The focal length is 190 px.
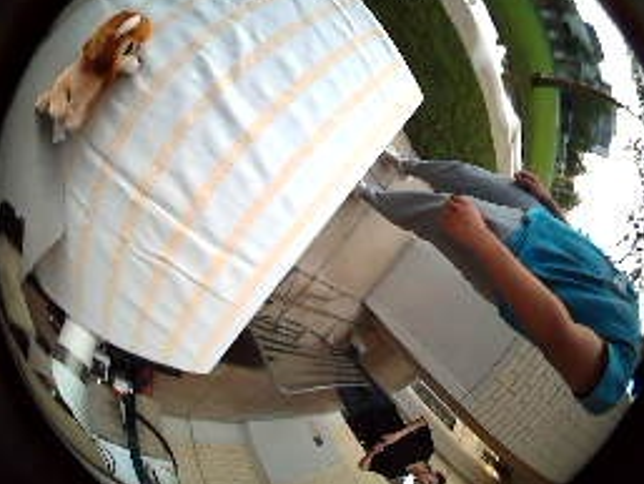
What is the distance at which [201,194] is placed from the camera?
0.20 m

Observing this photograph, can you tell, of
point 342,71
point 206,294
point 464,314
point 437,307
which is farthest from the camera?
point 437,307

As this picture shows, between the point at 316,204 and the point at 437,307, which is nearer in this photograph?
the point at 316,204

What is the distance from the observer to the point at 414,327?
1.34 metres

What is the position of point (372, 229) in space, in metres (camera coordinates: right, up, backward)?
(0.377, 0.088, -1.391)

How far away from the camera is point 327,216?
28.6 cm

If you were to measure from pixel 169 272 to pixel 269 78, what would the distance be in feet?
0.91

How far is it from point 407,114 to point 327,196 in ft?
0.68

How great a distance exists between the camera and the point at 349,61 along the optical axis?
186mm

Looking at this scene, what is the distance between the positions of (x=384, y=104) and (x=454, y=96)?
1.65 meters

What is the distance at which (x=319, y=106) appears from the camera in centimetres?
20.5

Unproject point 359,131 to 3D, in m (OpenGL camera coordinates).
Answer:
(0.055, 0.160, -0.244)

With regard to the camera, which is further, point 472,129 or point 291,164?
point 472,129

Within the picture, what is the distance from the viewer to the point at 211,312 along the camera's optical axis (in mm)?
270

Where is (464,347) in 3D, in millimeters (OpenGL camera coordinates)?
(971, -763, -1006)

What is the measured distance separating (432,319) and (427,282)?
0.31 metres

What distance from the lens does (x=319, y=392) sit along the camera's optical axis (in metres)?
2.34

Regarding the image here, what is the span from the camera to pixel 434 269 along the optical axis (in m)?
1.41

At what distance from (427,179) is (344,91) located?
37.36 inches

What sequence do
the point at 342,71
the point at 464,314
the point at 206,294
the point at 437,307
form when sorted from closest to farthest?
1. the point at 342,71
2. the point at 206,294
3. the point at 464,314
4. the point at 437,307

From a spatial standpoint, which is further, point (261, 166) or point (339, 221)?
point (339, 221)

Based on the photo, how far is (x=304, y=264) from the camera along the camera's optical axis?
1.26 metres

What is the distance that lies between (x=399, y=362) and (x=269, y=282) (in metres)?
3.68
